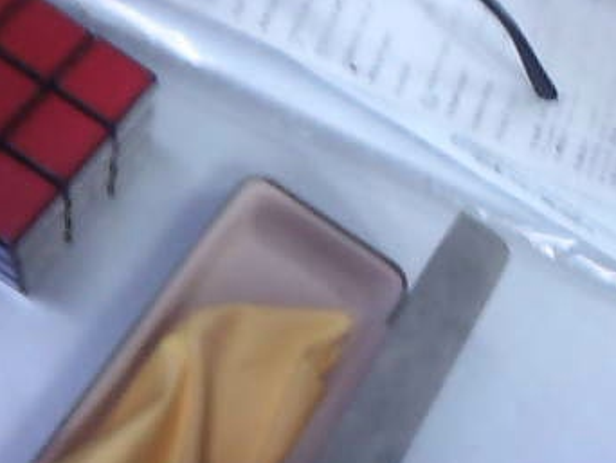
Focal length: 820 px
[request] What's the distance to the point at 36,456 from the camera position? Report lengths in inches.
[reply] Looks like 9.4 in.
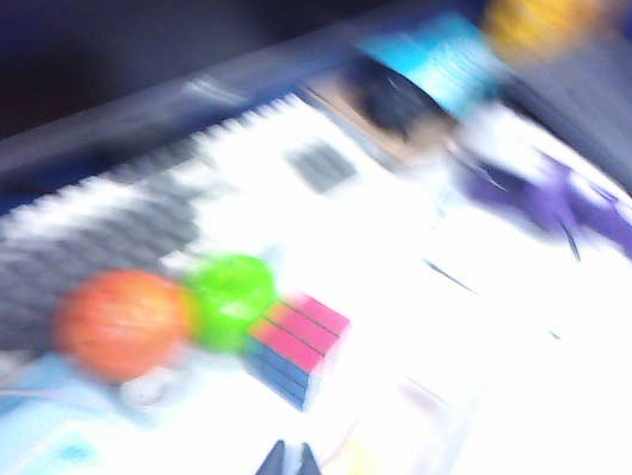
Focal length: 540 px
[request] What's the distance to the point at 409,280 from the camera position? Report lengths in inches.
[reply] Looks like 19.6 in.
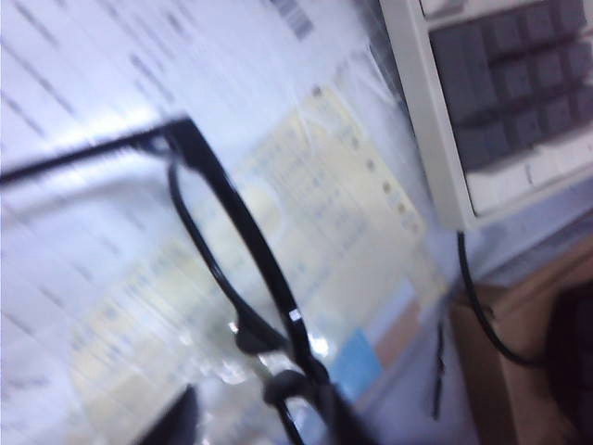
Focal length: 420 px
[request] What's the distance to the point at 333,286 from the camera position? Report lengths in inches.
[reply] Looks like 6.7 in.
